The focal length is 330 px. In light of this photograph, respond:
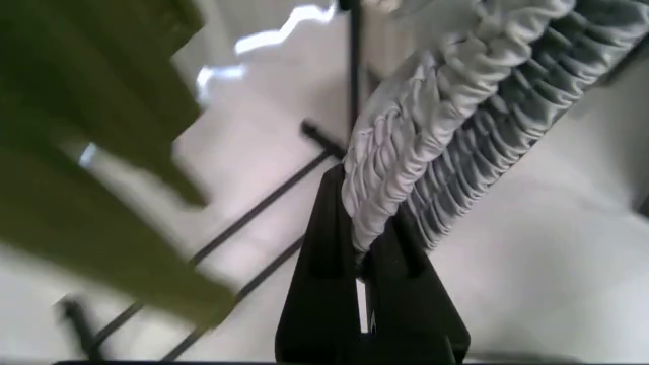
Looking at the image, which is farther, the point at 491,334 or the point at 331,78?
the point at 331,78

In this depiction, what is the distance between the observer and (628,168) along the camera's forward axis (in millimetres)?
823

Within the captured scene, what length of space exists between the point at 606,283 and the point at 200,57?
1230mm

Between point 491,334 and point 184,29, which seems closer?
point 184,29

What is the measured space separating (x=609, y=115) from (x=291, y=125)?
915 mm

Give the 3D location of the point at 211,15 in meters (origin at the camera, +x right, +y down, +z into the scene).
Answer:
(-0.335, -0.512, 0.984)

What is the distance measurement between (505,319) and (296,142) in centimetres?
66.0

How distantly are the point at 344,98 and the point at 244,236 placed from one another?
53.1 cm

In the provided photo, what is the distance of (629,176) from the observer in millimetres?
809

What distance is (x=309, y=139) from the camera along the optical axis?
0.946 m

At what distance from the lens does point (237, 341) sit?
0.673 m

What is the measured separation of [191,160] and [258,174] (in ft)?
0.706

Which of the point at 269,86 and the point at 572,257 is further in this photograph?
the point at 269,86

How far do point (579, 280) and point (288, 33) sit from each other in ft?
3.863

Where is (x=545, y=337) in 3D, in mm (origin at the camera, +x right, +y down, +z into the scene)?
(437, 299, 638)

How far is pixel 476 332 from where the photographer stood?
654 mm

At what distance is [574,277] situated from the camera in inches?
27.29

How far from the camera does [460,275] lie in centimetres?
71.6

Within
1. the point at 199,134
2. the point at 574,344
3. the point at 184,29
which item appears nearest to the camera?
the point at 184,29

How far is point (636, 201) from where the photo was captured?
30.44 inches

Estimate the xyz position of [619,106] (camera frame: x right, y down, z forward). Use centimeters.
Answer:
(85.9, -22.6, 93.9)

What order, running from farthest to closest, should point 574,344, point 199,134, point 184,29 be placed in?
point 199,134
point 574,344
point 184,29

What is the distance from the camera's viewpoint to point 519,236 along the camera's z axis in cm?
75.3
